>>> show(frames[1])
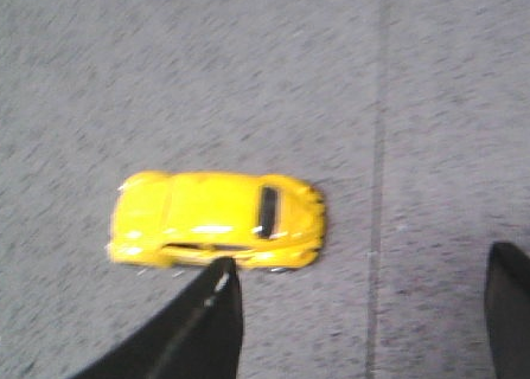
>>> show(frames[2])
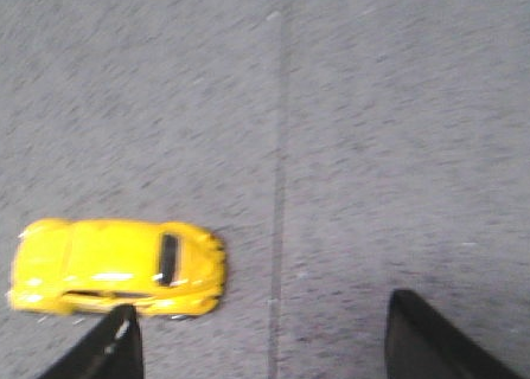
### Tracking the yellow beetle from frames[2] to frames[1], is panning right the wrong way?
no

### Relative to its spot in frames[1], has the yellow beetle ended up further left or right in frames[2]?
left

